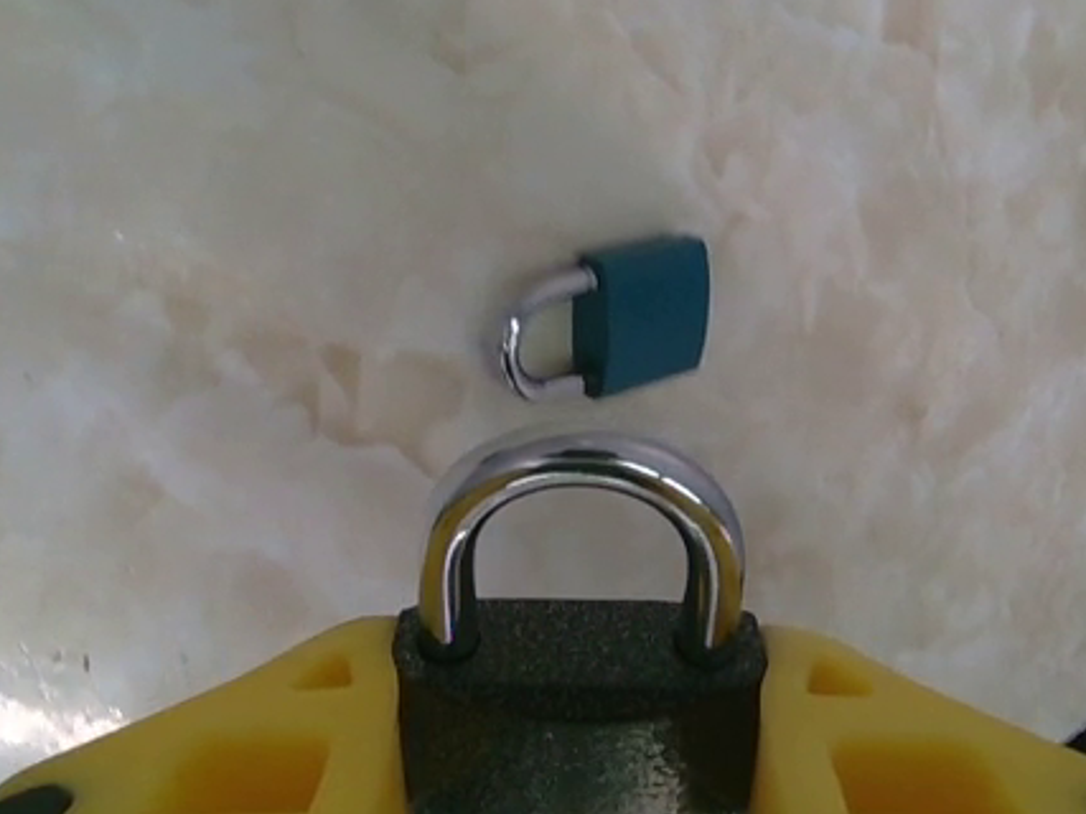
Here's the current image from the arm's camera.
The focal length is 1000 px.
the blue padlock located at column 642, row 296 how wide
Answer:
0.036 m
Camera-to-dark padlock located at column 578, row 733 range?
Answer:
0.081 m
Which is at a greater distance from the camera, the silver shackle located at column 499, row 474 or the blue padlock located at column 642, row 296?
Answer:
the blue padlock
